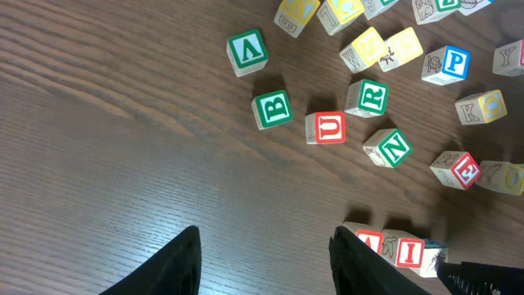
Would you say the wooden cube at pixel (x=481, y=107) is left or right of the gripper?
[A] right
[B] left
A

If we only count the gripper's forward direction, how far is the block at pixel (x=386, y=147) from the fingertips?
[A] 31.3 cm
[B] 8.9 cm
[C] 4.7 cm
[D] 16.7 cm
D

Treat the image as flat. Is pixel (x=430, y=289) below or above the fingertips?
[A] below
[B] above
A

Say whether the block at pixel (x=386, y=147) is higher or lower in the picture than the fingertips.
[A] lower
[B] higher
B

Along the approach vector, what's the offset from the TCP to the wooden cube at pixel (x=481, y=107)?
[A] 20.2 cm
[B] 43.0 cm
A

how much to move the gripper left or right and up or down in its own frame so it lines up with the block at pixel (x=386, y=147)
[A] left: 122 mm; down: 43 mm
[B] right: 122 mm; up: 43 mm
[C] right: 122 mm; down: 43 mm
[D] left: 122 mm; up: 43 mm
C

